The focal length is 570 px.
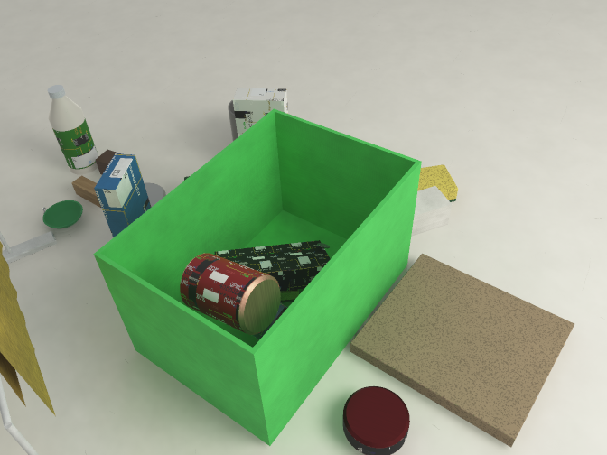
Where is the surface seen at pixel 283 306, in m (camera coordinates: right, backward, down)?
(-0.029, -0.818, 0.114)

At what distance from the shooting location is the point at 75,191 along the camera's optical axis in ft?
3.680

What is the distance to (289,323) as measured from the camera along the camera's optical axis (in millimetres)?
642

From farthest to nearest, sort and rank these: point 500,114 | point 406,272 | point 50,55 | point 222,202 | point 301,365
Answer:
1. point 50,55
2. point 500,114
3. point 406,272
4. point 222,202
5. point 301,365

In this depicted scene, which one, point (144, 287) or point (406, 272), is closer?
point (144, 287)

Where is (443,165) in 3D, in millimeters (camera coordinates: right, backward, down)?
(265, -1096, -117)

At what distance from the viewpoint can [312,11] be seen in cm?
166.8

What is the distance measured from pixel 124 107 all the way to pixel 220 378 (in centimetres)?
86.6

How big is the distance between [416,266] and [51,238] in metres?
0.653

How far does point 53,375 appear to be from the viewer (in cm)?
83.3

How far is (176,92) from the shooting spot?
1.386 m

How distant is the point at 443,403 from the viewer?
30.54 inches

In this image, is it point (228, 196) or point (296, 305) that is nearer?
point (296, 305)

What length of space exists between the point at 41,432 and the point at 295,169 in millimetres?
558

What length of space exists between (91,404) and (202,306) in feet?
0.871

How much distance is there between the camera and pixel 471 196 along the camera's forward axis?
3.540 ft

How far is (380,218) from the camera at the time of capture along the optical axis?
75.9 cm

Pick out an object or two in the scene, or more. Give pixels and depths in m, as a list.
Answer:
- block (86, 190): 1.087 m
- can (230, 292): 0.654 m
- bottle (71, 132): 1.099 m
